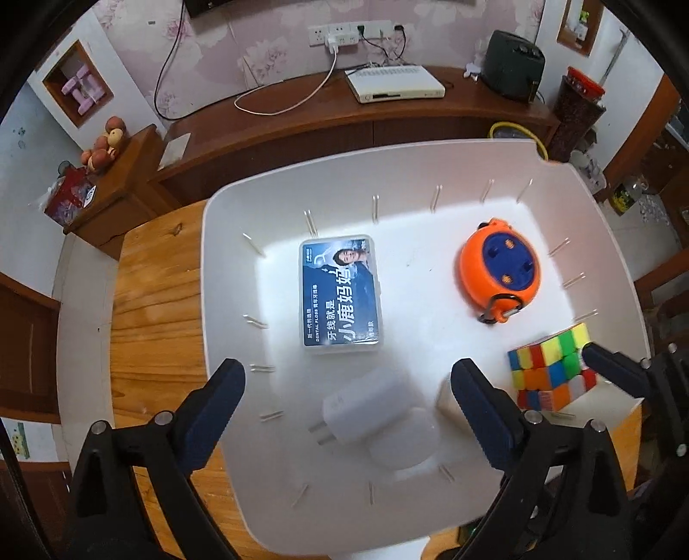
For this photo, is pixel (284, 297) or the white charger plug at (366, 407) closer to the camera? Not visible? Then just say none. The white charger plug at (366, 407).
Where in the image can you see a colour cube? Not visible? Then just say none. (551, 366)
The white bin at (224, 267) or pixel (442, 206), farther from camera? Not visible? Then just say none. Pixel (442, 206).
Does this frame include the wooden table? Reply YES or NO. YES.
